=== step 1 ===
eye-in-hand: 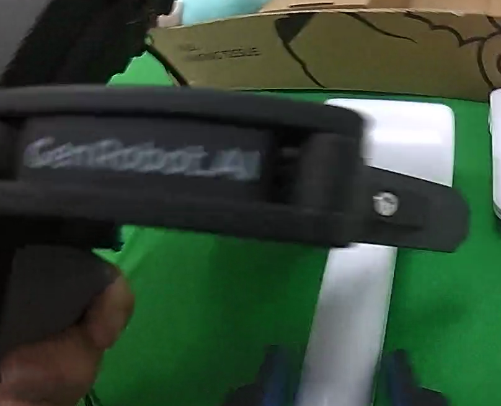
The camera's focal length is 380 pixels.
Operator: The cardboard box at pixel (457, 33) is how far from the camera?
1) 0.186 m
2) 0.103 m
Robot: 1
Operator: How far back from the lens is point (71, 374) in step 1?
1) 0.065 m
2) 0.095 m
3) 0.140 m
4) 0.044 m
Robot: 2
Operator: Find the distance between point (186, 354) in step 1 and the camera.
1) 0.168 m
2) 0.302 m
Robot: 1
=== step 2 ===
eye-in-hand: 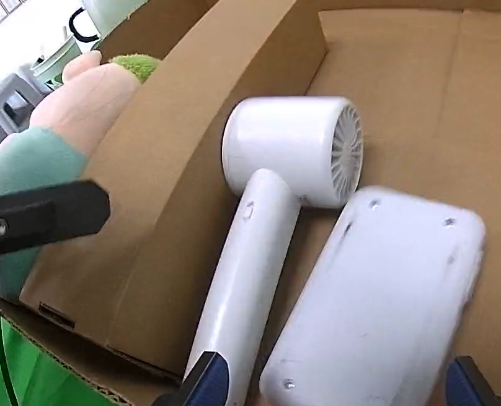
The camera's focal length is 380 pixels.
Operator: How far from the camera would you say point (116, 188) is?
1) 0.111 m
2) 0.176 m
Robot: 2
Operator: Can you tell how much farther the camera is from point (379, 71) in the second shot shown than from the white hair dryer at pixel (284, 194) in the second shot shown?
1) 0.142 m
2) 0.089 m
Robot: 2
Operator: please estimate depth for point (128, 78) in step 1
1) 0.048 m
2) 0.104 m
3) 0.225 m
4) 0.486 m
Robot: 4
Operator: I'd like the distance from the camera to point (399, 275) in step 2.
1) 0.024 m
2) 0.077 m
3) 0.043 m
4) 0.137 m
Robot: 4
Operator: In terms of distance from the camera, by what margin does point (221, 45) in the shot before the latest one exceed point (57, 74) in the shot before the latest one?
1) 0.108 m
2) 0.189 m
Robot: 2
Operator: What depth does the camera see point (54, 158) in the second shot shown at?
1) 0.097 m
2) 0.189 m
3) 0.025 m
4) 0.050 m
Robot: 2
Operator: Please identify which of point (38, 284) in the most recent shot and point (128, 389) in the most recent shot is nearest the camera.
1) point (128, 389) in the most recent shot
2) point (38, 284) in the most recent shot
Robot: 1
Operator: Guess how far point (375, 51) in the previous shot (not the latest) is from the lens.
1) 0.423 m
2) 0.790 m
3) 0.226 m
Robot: 3
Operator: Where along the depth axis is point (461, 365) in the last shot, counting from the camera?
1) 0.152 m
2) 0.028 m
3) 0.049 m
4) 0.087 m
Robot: 4
